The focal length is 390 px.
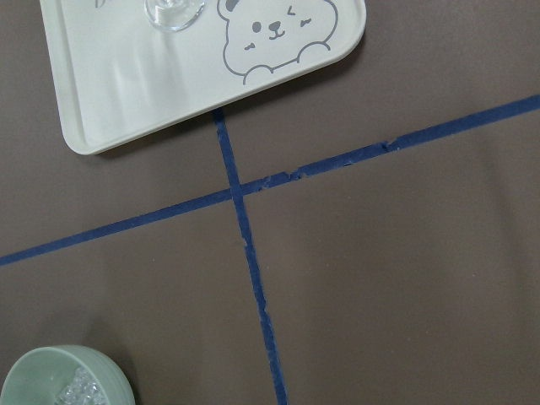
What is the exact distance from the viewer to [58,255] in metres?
0.413

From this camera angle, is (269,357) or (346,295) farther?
(269,357)

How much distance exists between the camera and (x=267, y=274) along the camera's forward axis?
331 mm

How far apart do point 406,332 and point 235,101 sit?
0.234m

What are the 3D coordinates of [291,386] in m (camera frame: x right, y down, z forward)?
(0.017, 0.153, 0.321)

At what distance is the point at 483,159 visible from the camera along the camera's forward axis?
0.907ft

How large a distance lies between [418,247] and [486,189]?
2.44 inches

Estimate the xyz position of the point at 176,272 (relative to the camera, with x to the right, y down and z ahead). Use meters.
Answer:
(-0.087, 0.066, 0.362)

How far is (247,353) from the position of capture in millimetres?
335

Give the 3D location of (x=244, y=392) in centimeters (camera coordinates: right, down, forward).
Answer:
(-2.3, 16.5, 33.6)

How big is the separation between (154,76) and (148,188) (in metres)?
0.107

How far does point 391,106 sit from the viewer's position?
11.76 inches

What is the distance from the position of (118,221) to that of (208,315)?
131 millimetres

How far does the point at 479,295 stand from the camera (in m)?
0.276

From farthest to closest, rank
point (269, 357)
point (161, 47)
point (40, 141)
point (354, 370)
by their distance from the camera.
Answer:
point (40, 141) > point (161, 47) > point (269, 357) > point (354, 370)

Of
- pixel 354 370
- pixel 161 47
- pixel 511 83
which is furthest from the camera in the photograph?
pixel 161 47

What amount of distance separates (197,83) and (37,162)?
211 mm

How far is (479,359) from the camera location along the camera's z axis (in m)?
0.275

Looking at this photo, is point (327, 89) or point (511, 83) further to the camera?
point (327, 89)

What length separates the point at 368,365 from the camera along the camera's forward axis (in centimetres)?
30.1

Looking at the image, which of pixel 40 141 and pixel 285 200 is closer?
pixel 285 200

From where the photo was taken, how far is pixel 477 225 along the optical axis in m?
0.277

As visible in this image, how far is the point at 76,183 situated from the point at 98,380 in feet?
0.642
